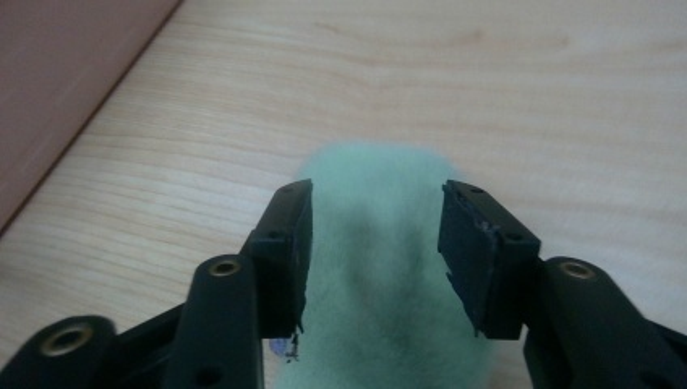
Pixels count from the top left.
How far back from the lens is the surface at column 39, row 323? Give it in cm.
Estimated at 14.7 centimetres.
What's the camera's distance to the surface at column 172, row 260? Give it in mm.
152 millimetres or so.
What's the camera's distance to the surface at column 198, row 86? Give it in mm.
206 millimetres.
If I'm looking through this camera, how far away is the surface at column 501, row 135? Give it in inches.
Depth: 6.2 inches.
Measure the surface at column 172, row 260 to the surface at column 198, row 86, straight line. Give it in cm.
Approximately 10.7 centimetres.
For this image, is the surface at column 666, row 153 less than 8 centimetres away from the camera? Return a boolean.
false
